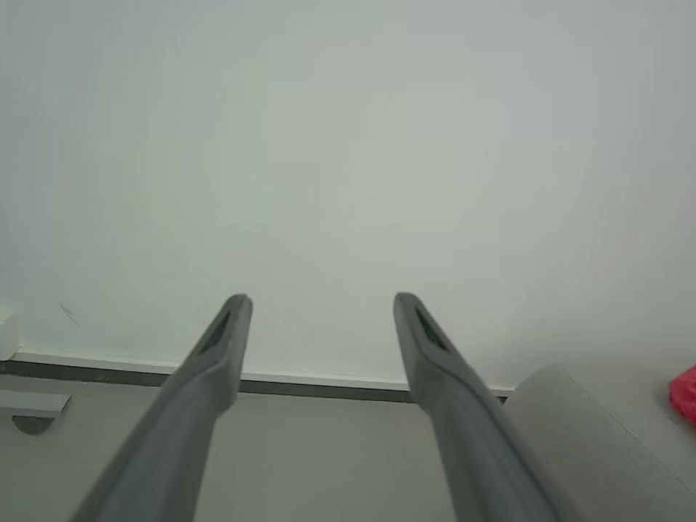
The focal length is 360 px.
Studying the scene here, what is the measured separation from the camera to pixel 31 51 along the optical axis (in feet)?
1.567

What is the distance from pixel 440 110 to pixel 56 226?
71.6cm

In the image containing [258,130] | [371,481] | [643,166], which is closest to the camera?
[258,130]

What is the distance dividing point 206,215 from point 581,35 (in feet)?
2.412

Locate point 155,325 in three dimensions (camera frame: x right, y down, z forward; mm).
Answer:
(-398, 133, 688)

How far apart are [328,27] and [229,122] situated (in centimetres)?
21.6

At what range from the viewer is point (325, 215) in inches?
26.69

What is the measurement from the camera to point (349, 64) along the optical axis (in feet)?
1.926

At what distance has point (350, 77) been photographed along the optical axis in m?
0.595

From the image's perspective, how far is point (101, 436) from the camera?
23.56 inches

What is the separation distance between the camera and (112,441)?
59.7 cm

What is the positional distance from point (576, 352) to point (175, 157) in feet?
3.510

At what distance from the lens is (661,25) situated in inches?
26.18

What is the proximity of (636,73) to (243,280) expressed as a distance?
843mm

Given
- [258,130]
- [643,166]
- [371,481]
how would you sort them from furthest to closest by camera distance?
[643,166]
[371,481]
[258,130]

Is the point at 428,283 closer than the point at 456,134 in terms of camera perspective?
No

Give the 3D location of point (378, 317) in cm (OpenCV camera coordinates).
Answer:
(6.9, 12.9, 79.6)

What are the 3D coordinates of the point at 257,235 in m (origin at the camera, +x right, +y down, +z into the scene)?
(-0.172, -0.047, 0.663)

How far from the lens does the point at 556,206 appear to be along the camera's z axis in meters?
0.773

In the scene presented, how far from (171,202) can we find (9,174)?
0.880 ft

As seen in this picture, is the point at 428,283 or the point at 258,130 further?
the point at 428,283

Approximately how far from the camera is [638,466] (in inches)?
18.46

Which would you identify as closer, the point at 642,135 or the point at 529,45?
the point at 529,45
